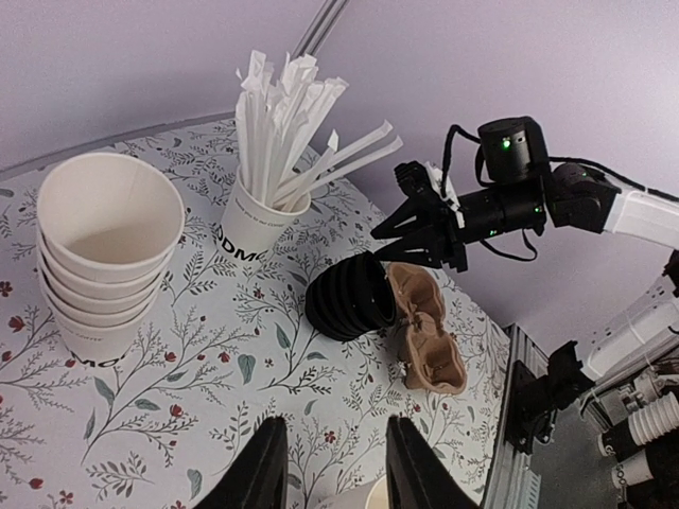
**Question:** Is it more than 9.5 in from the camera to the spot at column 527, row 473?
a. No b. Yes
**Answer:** b. Yes

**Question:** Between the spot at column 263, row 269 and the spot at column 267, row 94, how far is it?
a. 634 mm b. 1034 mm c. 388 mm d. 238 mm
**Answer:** d. 238 mm

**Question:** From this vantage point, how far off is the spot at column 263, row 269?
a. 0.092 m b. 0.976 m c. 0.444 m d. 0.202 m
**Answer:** c. 0.444 m

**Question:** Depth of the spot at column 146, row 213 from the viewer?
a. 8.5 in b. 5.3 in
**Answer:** a. 8.5 in

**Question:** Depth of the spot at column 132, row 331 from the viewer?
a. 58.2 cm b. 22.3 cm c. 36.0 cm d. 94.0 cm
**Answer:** b. 22.3 cm

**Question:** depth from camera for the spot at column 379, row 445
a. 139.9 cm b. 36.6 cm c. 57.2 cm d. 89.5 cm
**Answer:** b. 36.6 cm

